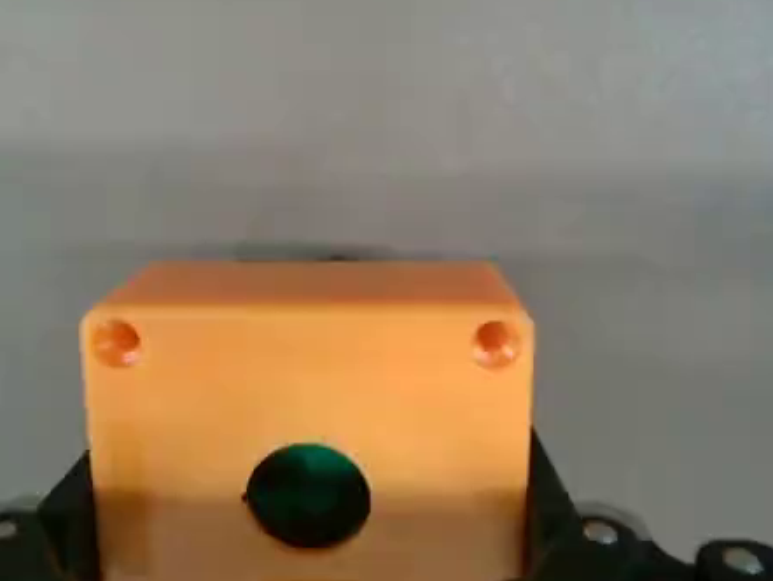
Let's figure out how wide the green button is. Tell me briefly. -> About 23 millimeters, judging by the image.
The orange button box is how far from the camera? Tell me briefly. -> Estimated at 119 millimeters.
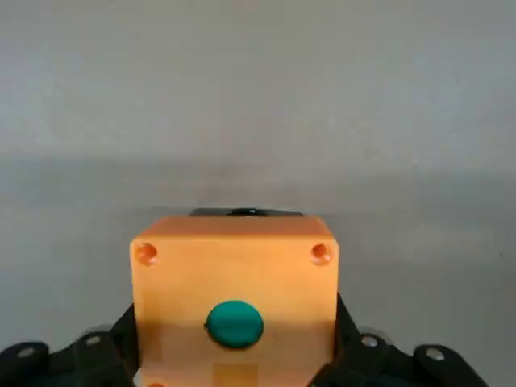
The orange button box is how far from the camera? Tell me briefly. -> Estimated at 116 millimeters.
